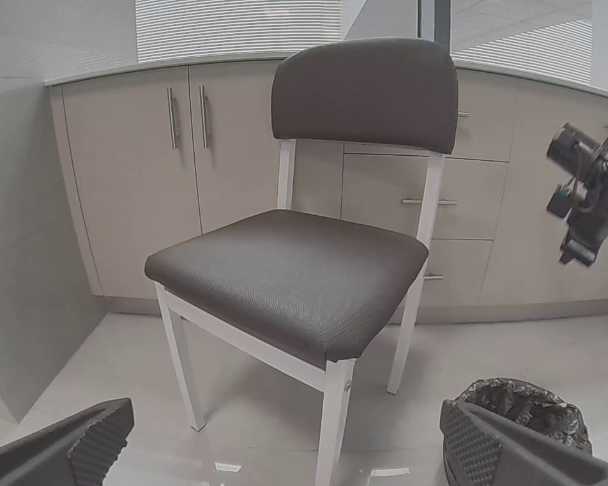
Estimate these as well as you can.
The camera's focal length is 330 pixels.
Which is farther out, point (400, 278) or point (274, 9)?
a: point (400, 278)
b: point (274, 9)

b

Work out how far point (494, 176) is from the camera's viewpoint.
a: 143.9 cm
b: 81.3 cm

b

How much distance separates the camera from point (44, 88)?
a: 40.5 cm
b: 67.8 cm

b

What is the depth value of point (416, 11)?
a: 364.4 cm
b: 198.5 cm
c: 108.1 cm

c

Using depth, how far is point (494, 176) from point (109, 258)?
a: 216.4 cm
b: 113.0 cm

b

